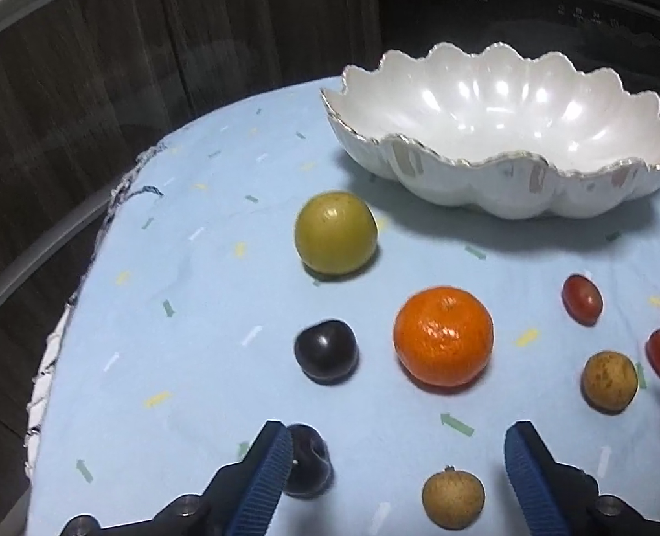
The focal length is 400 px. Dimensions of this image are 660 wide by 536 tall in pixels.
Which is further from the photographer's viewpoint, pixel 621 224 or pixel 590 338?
pixel 621 224

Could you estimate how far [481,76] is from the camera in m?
0.367

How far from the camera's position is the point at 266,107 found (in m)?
0.480

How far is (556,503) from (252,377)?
15.6cm

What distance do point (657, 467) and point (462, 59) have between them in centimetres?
40.6

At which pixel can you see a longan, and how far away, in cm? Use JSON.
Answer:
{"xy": [453, 498], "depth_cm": 11.7}

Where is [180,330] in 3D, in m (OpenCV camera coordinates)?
(-0.091, 0.034, 0.226)

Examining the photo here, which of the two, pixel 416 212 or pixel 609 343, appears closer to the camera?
pixel 609 343

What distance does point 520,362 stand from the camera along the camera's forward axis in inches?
6.65

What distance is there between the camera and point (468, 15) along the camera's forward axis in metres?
0.558

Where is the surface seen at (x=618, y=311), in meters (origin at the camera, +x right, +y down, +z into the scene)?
(0.158, 0.019, 0.177)

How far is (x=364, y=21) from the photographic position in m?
0.713

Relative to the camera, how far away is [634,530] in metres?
0.047

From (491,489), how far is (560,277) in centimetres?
13.3

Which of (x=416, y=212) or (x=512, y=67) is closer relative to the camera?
(x=416, y=212)

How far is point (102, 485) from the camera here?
15.9 centimetres

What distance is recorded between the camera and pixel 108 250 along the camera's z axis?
0.989 feet

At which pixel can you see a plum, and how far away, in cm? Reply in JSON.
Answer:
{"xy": [307, 461], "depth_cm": 13.7}

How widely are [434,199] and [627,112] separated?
9.00 inches
